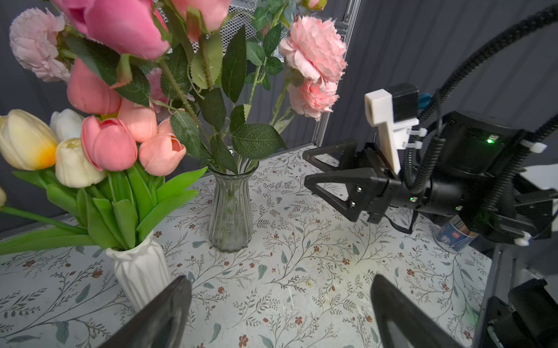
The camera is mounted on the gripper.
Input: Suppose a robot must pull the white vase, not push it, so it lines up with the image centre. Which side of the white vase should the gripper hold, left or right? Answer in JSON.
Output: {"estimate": "right"}
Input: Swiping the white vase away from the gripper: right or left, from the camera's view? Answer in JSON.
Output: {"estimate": "left"}
